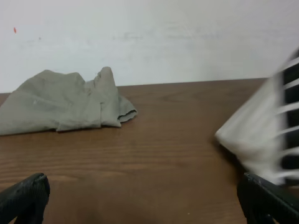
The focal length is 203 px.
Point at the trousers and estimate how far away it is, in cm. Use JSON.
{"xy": [62, 109], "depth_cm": 42.0}
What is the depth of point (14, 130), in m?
0.394
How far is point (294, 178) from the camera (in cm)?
23.5
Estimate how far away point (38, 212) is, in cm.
8.7
